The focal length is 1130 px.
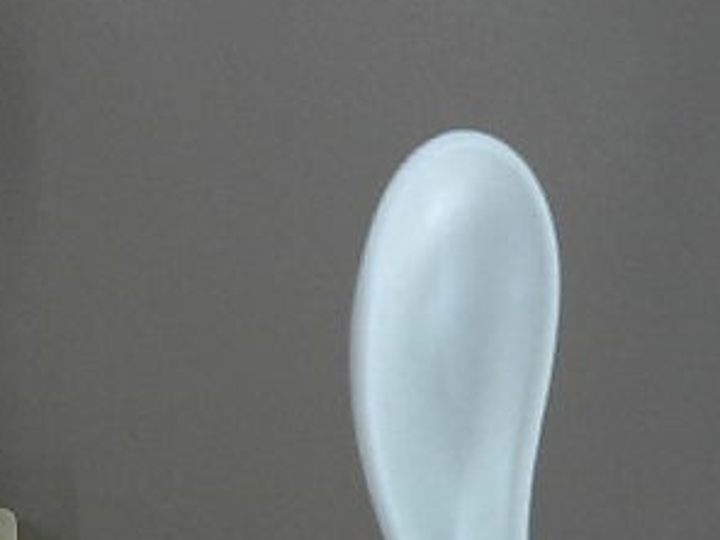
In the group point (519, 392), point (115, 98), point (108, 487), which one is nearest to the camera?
point (519, 392)

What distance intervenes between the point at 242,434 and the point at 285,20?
0.379ft

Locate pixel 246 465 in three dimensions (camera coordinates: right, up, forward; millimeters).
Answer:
(-28, -49, 287)

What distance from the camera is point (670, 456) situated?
312mm

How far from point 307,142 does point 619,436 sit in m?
0.118

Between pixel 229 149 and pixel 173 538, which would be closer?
pixel 173 538

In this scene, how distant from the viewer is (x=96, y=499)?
0.909 feet

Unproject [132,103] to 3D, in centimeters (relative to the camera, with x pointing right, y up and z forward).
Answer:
(-6.0, 4.4, 30.3)

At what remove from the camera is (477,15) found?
0.333 metres

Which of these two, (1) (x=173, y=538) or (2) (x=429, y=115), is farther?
(2) (x=429, y=115)

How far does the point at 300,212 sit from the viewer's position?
30.6 cm

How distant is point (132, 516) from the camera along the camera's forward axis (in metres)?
0.278

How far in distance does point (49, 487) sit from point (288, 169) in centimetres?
10.2

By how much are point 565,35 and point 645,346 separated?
0.097m

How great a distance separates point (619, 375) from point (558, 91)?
86mm

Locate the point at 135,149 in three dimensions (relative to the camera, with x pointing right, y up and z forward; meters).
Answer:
(-0.059, 0.032, 0.300)

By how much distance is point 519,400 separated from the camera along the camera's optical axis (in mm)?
186

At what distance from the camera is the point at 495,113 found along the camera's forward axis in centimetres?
32.6

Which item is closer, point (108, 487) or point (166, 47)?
point (108, 487)

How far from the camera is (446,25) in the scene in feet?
1.081

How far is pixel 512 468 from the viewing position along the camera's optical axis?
0.177 m

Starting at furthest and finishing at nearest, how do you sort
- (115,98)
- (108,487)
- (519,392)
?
(115,98) > (108,487) > (519,392)

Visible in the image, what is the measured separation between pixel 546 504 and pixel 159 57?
0.159m
